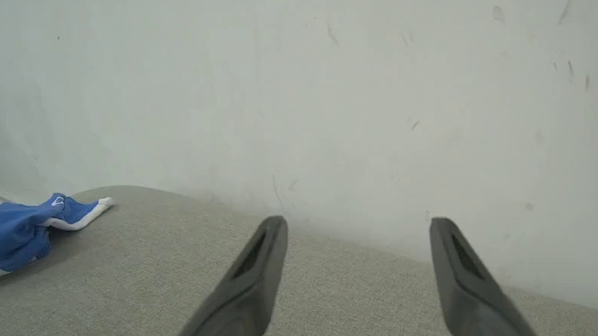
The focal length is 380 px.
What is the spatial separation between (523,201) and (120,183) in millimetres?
816

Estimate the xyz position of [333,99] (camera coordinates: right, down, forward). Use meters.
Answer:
(0.048, -0.092, 0.505)

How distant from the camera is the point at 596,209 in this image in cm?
36.5

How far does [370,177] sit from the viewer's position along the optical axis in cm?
52.1

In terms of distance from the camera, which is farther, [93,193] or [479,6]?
[93,193]

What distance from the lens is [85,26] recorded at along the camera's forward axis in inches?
29.18

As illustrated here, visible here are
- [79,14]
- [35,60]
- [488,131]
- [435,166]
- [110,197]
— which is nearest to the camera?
[488,131]

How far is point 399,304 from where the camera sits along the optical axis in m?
0.330

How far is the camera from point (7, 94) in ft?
3.379

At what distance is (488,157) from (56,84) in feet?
2.873

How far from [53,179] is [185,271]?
87.2cm

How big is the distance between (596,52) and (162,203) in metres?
0.555

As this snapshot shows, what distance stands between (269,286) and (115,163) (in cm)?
87.0

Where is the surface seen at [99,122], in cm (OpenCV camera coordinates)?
(-40.5, -9.3, 84.1)

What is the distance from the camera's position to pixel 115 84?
2.485ft

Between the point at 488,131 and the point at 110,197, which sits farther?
the point at 110,197

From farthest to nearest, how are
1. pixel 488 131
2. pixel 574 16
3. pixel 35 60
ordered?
pixel 35 60 > pixel 488 131 > pixel 574 16

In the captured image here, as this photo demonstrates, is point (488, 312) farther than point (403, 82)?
No

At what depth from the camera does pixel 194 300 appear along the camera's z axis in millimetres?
348

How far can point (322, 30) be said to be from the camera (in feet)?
1.555

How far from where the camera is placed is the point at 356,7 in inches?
17.27

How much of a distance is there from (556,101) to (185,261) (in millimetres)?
421

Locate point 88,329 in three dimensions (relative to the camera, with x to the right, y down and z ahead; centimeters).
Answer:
(-17.0, 13.2, 32.7)
